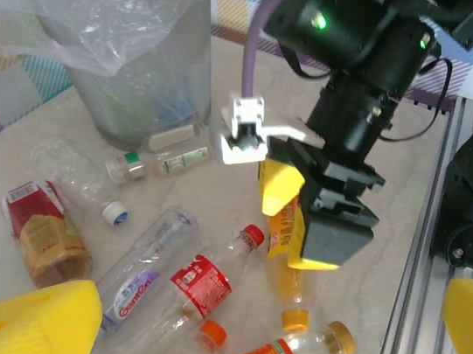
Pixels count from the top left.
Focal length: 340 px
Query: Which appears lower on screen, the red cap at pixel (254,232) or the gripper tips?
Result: The gripper tips.
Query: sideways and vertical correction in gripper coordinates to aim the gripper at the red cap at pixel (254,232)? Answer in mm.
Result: Left: 18 millimetres; down: 200 millimetres.
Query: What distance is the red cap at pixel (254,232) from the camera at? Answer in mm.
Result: Around 449 millimetres.
